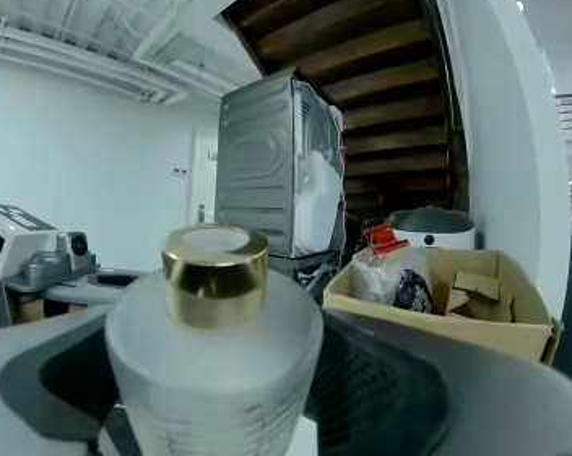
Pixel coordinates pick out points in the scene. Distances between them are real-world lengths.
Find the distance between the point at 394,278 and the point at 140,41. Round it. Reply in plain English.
The Euclidean distance from the point at 394,278 to the point at 140,41 measures 2.6 metres.

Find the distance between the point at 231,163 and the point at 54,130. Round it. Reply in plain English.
The Euclidean distance from the point at 231,163 to the point at 54,130 measures 1.9 metres.

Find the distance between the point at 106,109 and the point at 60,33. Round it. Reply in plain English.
The Euclidean distance from the point at 106,109 to the point at 60,33 measures 0.9 metres.

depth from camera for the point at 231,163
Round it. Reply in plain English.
Along the camera's viewing axis, the point at 231,163 is 1.2 metres out.

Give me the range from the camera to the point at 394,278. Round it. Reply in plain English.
From the look of it, the point at 394,278 is 0.8 metres from the camera.

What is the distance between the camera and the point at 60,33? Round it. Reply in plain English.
The point at 60,33 sits 1.2 metres from the camera.

